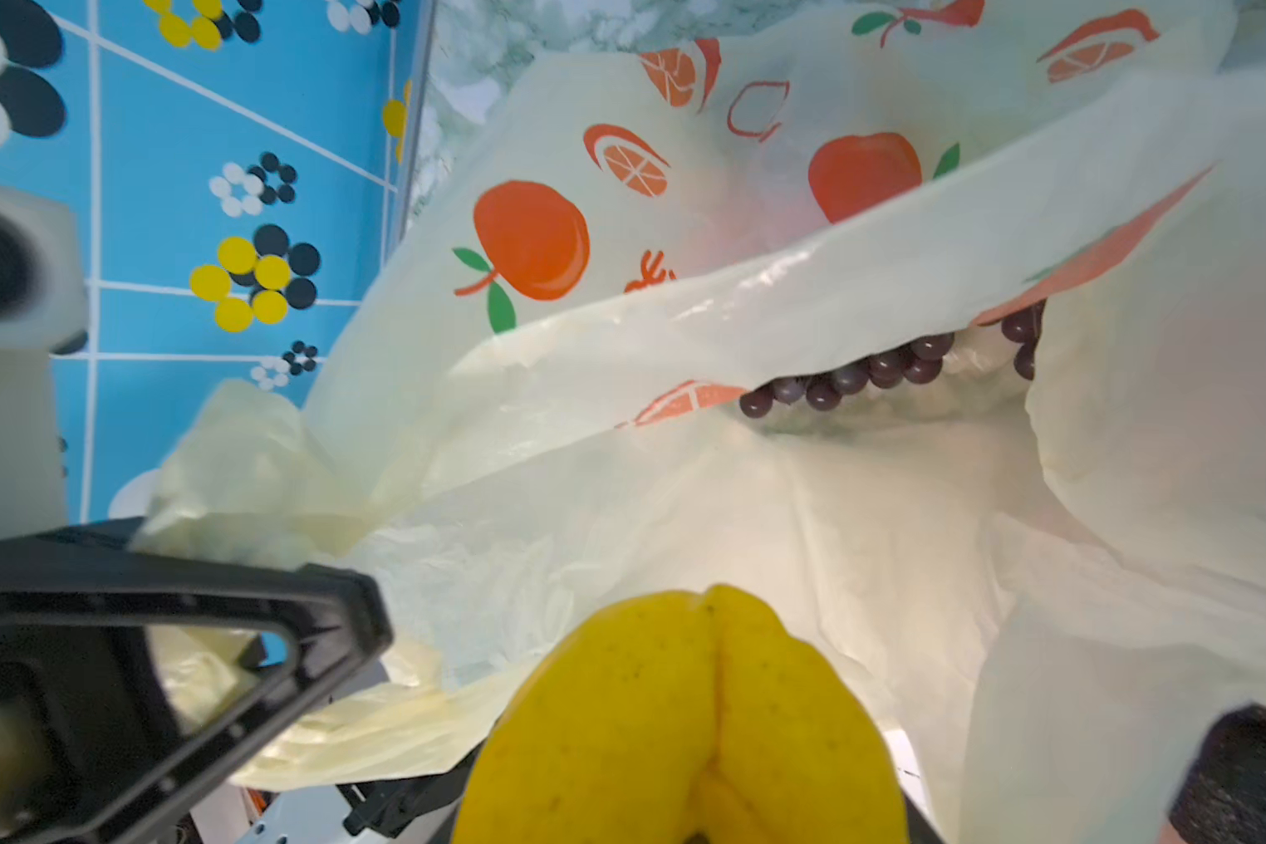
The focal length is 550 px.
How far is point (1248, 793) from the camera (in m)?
0.207
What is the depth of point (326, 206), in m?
0.500
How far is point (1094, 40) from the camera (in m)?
0.183
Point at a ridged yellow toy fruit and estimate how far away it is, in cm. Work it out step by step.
Location: (679, 743)
Edge pixels: (467, 791), (901, 791)
Apparent size = 901 − 467 = 434 px
Physical size ≈ 5.6 cm
Depth = focal length × physical size / apparent size = 550 × 5.6 / 434 = 7.1 cm
